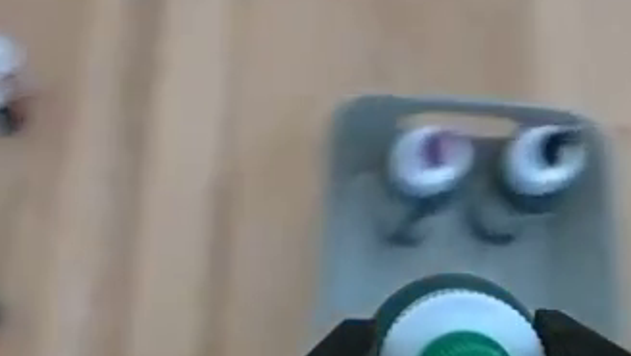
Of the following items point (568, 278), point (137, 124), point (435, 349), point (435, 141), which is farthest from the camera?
point (137, 124)

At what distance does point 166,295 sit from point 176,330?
0.020 metres

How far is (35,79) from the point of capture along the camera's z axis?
0.394 metres

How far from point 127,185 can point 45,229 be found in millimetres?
49

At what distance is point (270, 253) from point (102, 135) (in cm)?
11.9

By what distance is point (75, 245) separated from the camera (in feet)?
1.171

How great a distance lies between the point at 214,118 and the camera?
38.2cm

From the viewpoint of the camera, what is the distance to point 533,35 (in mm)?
400

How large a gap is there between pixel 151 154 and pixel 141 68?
0.057 m

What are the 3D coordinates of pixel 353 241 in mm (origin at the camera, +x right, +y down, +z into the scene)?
(22, 36, 349)

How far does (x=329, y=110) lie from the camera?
1.256 ft

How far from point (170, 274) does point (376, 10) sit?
8.12 inches

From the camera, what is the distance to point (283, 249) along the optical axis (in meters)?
0.352

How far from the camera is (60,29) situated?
0.407 metres

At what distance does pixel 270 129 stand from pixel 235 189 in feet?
0.137

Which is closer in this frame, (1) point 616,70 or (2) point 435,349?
(2) point 435,349

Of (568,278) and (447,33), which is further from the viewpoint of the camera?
(447,33)

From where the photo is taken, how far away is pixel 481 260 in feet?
1.122

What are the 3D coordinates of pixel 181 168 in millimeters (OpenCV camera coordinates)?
(-75, -5, 372)

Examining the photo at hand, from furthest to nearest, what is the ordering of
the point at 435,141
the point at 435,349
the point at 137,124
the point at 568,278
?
1. the point at 137,124
2. the point at 568,278
3. the point at 435,141
4. the point at 435,349

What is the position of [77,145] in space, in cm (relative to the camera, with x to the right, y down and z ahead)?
(-13.3, -1.8, 37.9)

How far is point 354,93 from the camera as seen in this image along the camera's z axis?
0.387 m

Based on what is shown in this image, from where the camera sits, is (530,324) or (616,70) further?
(616,70)
